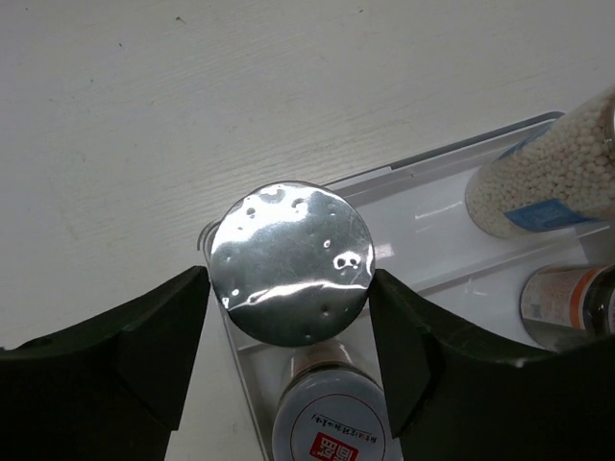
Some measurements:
| the shiny silver cap at (291,258) width, estimated | 5.6 centimetres |
| Distance (the tray at (473,273), the shiny silver cap at (291,258)) | 19.9 centimetres |
| nearest to cam (the tall jar at (552,182)|the tray) | The tall jar |
